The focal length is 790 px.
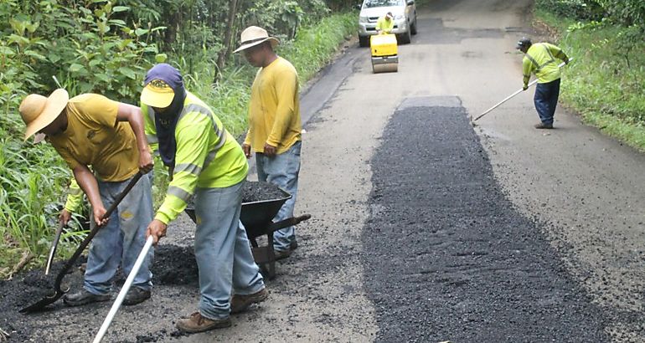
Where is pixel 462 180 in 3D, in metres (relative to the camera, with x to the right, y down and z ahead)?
(1.61, 0.10, 9.04)

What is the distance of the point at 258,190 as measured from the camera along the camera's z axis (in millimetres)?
6125

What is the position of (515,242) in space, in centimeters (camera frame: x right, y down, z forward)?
(166, 61, 677)

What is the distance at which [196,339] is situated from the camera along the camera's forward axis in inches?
199

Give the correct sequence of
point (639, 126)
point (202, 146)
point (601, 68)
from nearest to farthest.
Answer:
point (202, 146) → point (639, 126) → point (601, 68)

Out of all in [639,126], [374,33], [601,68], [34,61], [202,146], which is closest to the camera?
[202,146]

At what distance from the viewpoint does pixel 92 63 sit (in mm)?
9031

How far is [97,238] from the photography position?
5582 millimetres

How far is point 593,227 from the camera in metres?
7.31

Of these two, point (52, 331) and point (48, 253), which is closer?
point (52, 331)

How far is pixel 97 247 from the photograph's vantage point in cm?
559

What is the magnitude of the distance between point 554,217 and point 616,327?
107 inches

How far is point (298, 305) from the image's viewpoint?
18.3 ft

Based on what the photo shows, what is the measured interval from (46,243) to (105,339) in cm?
198

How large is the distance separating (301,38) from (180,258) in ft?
52.8

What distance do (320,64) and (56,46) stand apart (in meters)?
12.1

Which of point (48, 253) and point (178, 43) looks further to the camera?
point (178, 43)

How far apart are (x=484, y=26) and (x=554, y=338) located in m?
25.3

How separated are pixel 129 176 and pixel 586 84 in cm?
1294

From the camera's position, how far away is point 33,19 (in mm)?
9414

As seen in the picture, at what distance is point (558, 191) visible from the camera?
344 inches

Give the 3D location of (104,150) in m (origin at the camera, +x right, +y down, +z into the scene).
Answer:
(-1.49, -0.15, 5.38)

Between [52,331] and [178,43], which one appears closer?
[52,331]
